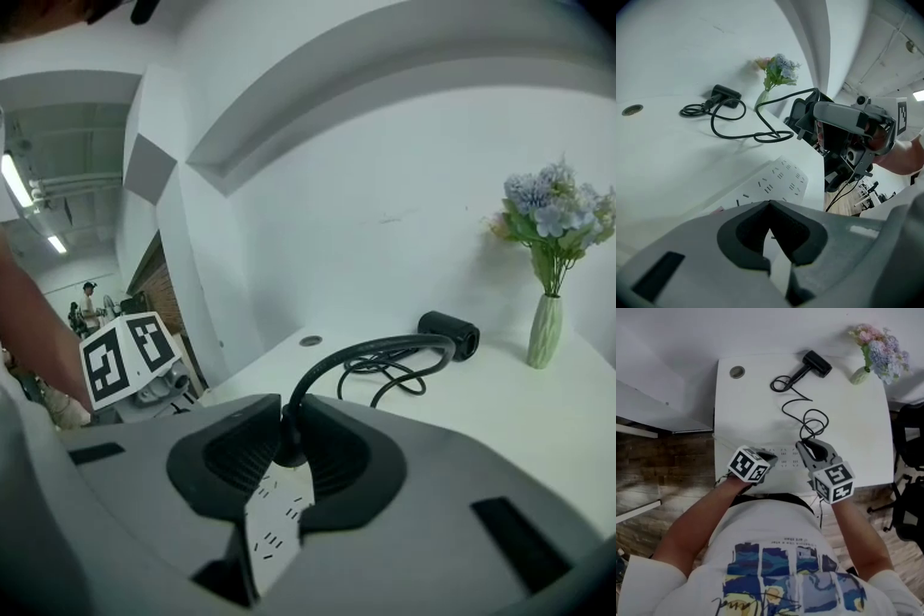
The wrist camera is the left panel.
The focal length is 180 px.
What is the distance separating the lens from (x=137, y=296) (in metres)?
2.46

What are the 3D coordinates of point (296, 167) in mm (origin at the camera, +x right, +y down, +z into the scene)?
(-30, -432, 475)

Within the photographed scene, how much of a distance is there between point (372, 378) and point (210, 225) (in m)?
0.74

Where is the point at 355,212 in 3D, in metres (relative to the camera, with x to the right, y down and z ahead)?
(0.127, -0.250, 0.437)

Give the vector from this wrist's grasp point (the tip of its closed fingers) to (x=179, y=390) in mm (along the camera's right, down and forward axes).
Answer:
(-127, 42, 58)

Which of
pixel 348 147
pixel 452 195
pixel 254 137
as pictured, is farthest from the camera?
pixel 254 137

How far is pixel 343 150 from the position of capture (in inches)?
15.40

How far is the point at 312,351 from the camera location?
47.4cm

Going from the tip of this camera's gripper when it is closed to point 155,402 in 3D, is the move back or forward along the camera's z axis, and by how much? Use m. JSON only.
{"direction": "forward", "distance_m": 0.026}

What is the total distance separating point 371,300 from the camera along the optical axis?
490mm

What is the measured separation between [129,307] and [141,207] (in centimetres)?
205.1

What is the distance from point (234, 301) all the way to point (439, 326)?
0.70m

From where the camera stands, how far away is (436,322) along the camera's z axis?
33.8cm

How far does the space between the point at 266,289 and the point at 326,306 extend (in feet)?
0.88

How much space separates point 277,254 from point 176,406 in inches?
21.76

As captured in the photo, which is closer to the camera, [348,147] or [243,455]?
[243,455]

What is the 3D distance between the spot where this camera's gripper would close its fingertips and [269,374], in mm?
324

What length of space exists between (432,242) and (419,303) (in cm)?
15.1

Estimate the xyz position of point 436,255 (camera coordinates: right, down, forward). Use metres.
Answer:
(0.300, -0.119, 0.366)

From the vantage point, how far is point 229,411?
78 mm

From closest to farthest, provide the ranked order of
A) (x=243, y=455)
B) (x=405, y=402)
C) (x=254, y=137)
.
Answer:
(x=243, y=455) < (x=405, y=402) < (x=254, y=137)

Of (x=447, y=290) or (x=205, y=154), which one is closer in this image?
(x=447, y=290)

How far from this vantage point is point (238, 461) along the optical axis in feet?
0.21

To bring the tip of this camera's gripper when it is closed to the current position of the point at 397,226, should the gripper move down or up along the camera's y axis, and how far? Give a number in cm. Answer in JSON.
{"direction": "up", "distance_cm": 24.5}

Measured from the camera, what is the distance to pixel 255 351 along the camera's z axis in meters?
0.80

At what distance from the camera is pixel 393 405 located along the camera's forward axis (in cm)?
25.3

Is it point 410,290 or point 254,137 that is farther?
point 254,137
